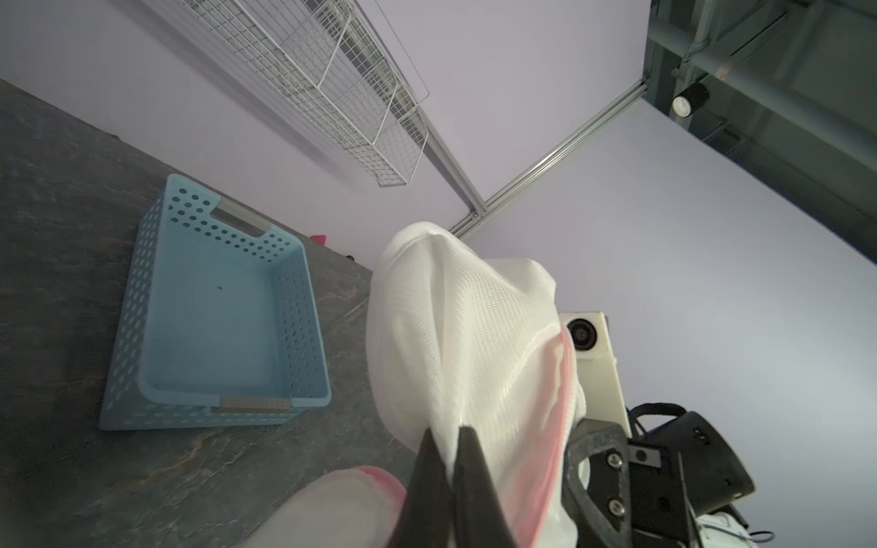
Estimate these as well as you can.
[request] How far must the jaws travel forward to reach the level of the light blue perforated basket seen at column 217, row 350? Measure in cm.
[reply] 25.5 cm.
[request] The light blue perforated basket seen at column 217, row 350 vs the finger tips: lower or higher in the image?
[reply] Higher.
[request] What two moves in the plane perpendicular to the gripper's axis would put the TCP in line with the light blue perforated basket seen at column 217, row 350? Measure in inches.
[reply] Left: 11.6 in and down: 7.2 in.
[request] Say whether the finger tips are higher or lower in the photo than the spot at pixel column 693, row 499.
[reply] Higher.
